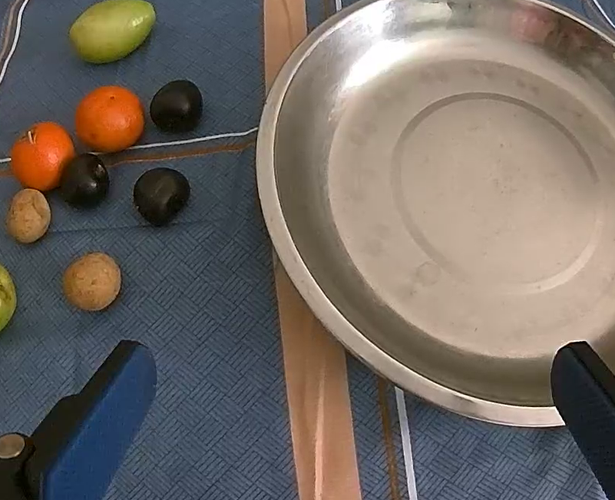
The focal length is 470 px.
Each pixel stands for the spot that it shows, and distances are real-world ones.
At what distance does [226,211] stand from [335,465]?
121 millimetres

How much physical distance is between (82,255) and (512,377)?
18.9 centimetres

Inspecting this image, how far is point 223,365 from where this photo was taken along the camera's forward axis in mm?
190

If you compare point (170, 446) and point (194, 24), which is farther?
point (194, 24)

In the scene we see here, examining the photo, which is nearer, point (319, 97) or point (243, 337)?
point (243, 337)

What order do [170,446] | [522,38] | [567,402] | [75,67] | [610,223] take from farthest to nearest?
[75,67] → [522,38] → [610,223] → [170,446] → [567,402]

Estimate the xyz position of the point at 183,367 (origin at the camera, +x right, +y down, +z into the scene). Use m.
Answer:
(-0.052, 0.050, 0.190)

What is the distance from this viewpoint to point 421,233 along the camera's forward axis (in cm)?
20.9

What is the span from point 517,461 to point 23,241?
24.7cm

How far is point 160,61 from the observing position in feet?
0.831

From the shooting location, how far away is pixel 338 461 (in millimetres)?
173

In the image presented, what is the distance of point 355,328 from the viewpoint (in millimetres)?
163

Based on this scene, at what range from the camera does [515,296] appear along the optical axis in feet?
0.641

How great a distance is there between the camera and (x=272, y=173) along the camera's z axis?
0.187 metres

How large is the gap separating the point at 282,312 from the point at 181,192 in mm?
71

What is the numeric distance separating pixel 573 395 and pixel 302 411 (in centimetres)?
11.7

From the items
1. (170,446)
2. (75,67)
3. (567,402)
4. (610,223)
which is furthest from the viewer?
(75,67)

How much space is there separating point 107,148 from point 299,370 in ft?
0.461

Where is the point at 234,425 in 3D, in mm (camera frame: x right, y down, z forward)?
(-30, 71, 181)

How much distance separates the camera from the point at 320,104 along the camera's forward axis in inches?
8.72

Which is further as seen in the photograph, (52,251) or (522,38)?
(522,38)

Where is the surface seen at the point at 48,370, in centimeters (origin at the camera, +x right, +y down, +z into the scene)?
(-12.0, 5.7, 19.0)

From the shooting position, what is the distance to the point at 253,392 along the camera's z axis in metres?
0.186
